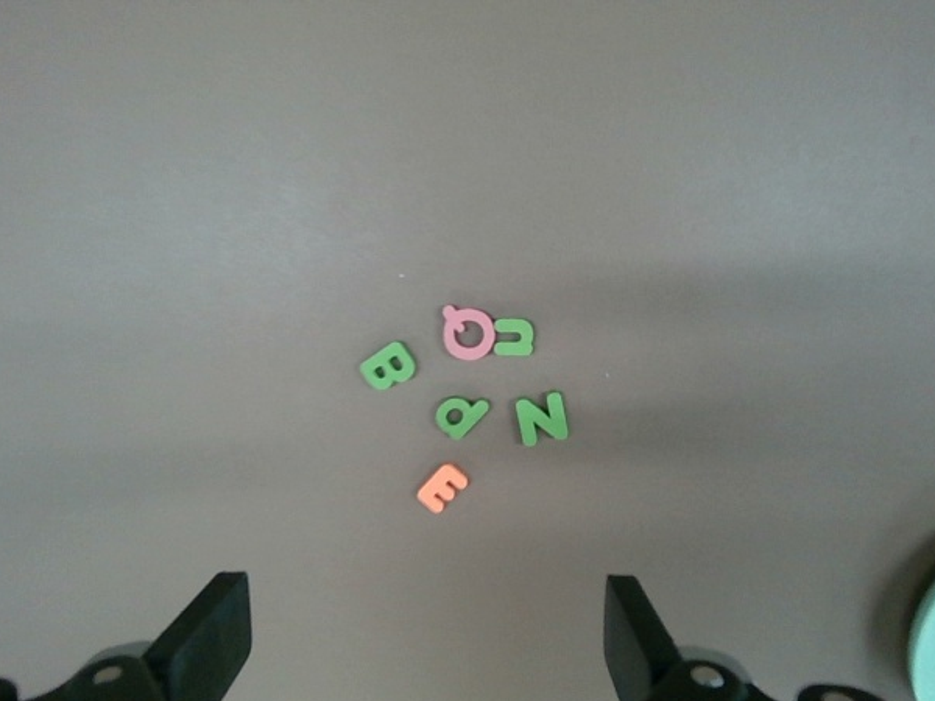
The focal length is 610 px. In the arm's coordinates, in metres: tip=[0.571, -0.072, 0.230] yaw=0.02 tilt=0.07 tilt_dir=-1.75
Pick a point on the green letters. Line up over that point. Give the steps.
Green letters: pixel (476, 410)
Going straight down, the gripper lands at: (454, 417)
Error right in the picture: about 0.014 m
Error up in the picture: about 0.006 m
Picture right, in the arm's axes = (cos(yaw), sin(yaw)) = (cos(0.02), sin(0.02)) = (1.000, 0.020)
Picture up, in the arm's axes = (-sin(yaw), cos(yaw)) = (-0.020, 1.000)
Move = error right * picture right + error up * picture up = 0.014 * (1.000, 0.020) + 0.006 * (-0.020, 1.000) = (0.014, 0.006) m
New position = tip + move = (0.571, -0.072) + (0.014, 0.006) = (0.585, -0.066) m
Distance to move = sqrt(0.014^2 + 0.006^2) = 0.015 m
Lined up already (within 0.02 m)? 0.015 < 0.02, so yes
